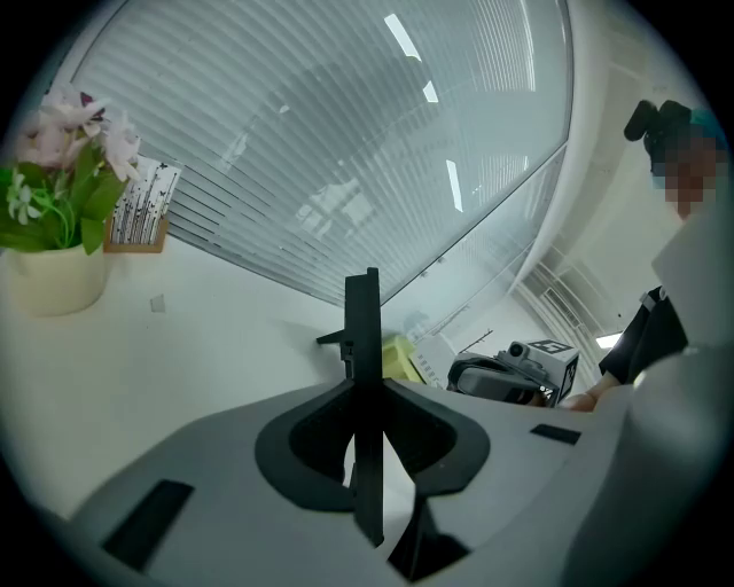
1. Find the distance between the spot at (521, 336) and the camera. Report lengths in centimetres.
roughly 271.5 centimeters
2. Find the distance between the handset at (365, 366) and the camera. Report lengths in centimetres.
roughly 9.7 centimeters
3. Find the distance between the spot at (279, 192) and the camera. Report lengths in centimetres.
roughly 28.6 centimeters
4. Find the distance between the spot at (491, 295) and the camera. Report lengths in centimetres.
roughly 203.7 centimeters
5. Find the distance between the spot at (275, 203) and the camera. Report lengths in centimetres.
roughly 29.9 centimeters
